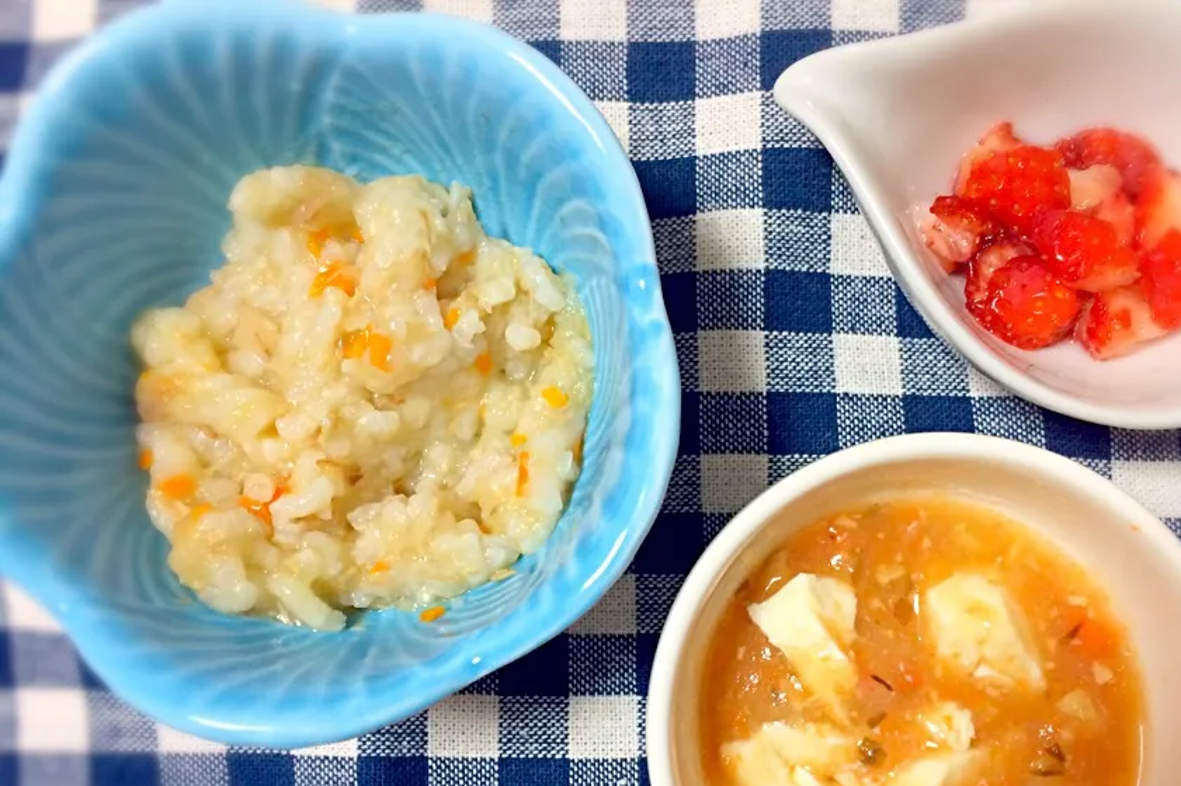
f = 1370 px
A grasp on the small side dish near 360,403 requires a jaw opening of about 0.072 metres.
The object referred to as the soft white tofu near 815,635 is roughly 0.023 metres long.
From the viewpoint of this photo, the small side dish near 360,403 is 0.201 metres away.
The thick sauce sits 0.212 metres from the camera.
